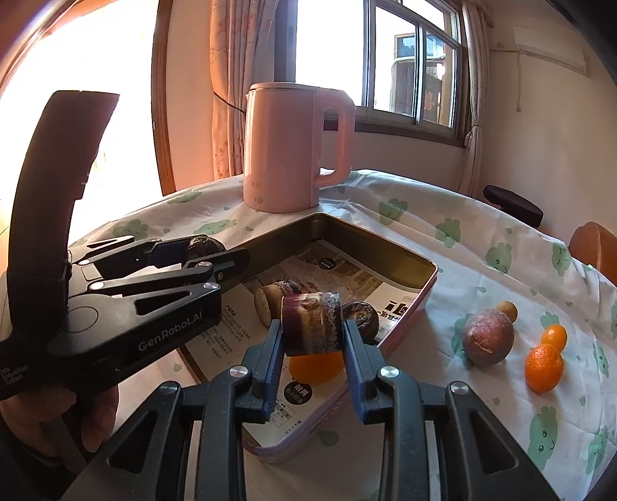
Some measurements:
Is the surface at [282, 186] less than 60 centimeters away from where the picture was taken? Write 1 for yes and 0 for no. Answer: 1
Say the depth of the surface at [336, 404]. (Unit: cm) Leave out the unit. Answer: 10.6
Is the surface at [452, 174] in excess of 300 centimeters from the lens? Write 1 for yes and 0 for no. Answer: 0
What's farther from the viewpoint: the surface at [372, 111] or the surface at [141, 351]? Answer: surface at [372, 111]
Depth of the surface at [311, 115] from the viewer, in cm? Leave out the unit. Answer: 30.6
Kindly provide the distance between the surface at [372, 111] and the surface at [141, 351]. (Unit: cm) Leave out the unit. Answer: 156.1
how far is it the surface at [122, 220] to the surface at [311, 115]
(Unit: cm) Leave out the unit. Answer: 34.9
